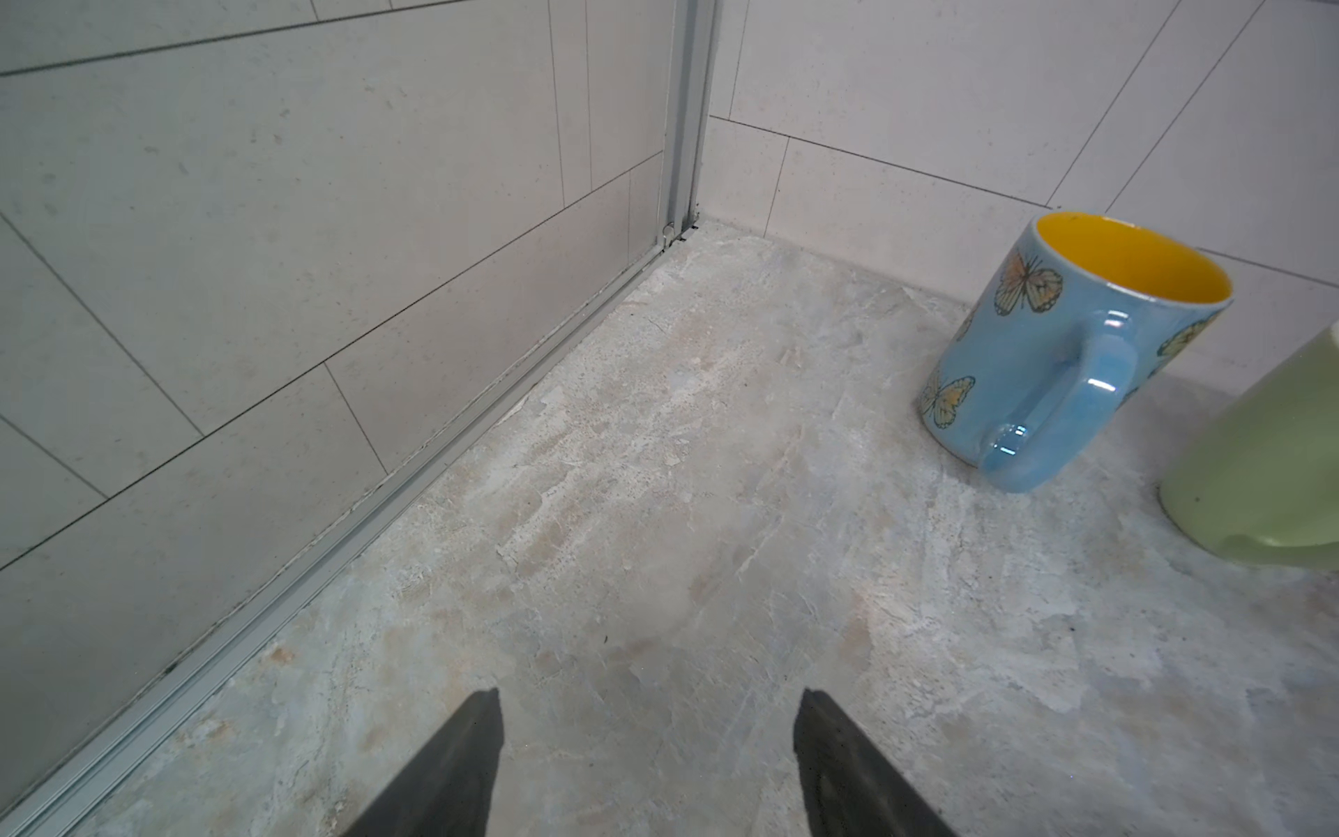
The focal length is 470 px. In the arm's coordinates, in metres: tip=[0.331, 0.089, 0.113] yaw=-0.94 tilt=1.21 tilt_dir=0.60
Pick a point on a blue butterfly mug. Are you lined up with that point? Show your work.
Blue butterfly mug: at (1099, 298)
Spot straight below the gripper: (623, 805)
Error right in the picture: about 0.199 m
Error up in the picture: about 0.153 m
Picture right, in the arm's axes = (cos(yaw), sin(yaw)) = (cos(-0.94), sin(-0.94)) = (0.590, -0.808)
Picture up, in the arm's axes = (-sin(yaw), cos(yaw)) = (0.808, 0.590)
Move = error right * picture right + error up * picture up = 0.199 * (0.590, -0.808) + 0.153 * (0.808, 0.590) = (0.241, -0.071) m
Target = tip + move = (0.331, 0.089) + (0.241, -0.071) = (0.572, 0.018) m
Distance to move = sqrt(0.241^2 + (-0.071)^2) = 0.251 m
Lined up (within 0.02 m)? 0.251 >= 0.02, so no
